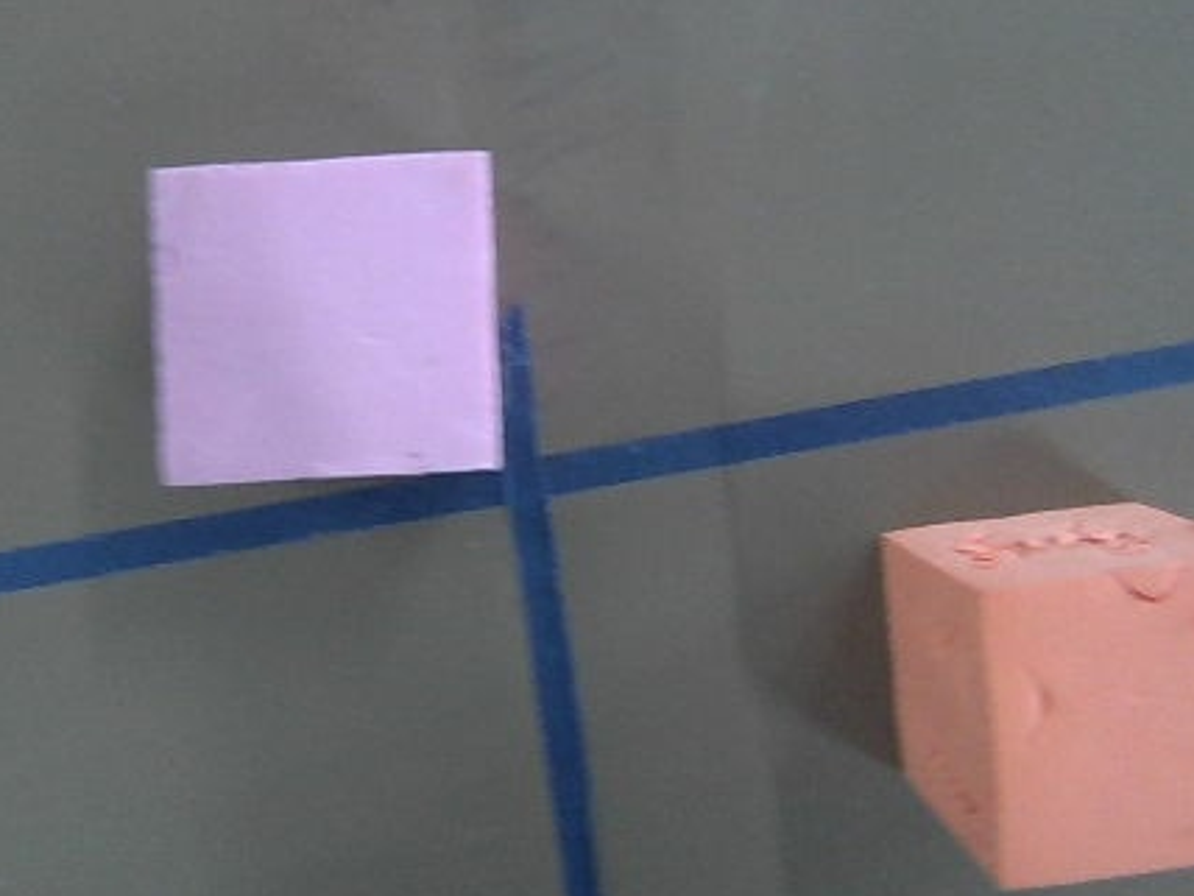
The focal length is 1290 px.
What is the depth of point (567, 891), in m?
0.30
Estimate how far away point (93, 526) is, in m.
0.30
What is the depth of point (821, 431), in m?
0.30
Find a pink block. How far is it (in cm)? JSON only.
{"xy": [1094, 660], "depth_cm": 24.7}
